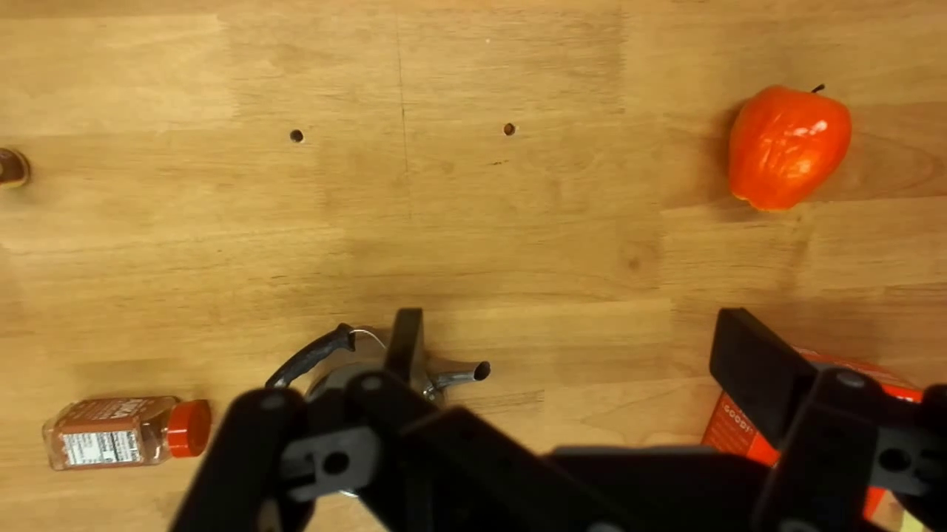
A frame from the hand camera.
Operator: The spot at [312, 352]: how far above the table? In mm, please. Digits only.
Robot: 15
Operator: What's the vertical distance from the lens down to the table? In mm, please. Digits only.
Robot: 424
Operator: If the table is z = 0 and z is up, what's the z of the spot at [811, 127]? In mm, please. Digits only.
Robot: 72
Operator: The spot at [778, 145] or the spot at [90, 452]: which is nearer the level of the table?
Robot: spot at [90, 452]
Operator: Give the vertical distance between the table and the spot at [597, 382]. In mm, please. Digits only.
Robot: 0
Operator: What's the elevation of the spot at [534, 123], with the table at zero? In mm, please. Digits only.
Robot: 0
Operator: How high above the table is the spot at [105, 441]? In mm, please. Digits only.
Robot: 44
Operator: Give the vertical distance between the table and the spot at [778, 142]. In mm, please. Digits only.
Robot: 64
